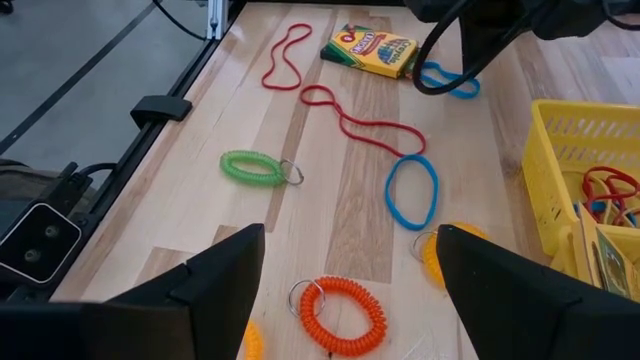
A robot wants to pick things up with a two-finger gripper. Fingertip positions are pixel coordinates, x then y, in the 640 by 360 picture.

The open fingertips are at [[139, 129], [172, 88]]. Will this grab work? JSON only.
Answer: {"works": true}

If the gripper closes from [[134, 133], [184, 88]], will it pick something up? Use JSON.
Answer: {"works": true}

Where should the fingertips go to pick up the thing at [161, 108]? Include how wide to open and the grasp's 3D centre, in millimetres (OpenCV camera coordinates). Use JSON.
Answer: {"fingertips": [[149, 125], [175, 95]], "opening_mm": 48, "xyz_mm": [-165, -75, 339]}

